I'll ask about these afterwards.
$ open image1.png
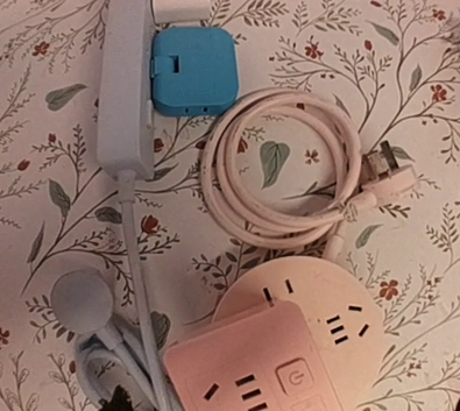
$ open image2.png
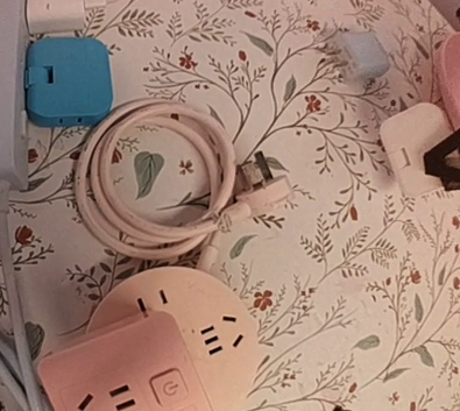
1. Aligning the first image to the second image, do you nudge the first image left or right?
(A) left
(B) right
(A) left
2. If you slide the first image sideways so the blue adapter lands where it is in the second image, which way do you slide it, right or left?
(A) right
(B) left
(B) left
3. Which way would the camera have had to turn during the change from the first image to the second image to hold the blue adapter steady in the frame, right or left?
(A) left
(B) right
(A) left
